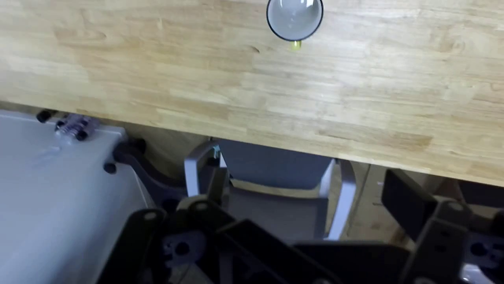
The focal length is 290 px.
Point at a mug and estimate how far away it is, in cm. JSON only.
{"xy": [294, 16], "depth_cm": 56.5}
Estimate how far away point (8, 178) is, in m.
1.55
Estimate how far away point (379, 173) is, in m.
1.77
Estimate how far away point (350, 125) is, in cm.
71.9
